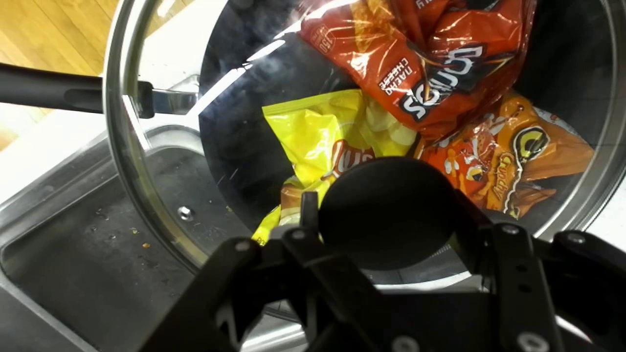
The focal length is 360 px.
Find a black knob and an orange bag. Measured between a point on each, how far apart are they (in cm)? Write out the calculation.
Black knob: pixel (386, 210), depth ≈ 14.8 cm
Orange bag: pixel (503, 161), depth ≈ 24.7 cm
Difference across the image ≈ 10.3 cm
Depth difference = 24.7 - 14.8 = 9.9 cm
Distance = √(difference across the image² + depth difference²) = √(10.3² + 9.9²) = 14.3 cm
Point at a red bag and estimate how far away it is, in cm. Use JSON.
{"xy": [430, 64], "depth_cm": 22.6}
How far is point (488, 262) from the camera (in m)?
0.115
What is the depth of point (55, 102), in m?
0.235
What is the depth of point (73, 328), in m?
0.485
